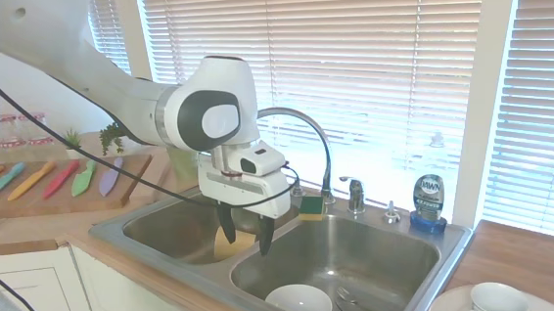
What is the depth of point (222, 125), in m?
0.55
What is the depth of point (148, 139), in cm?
57.0
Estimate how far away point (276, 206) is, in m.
0.63
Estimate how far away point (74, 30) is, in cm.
36.8
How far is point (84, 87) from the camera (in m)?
0.50
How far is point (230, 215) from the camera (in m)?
0.75
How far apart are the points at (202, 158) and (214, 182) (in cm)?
5.8
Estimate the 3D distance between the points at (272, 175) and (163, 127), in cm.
18.2
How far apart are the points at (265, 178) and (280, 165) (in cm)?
3.4
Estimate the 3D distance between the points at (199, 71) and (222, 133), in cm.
9.9
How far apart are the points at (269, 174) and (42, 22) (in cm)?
34.5
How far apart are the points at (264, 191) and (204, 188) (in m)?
0.17
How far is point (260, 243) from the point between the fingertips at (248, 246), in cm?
5.8
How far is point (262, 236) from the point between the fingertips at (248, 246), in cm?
7.3
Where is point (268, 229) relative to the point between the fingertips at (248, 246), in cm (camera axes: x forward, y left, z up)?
-5.4, -4.6, 3.7
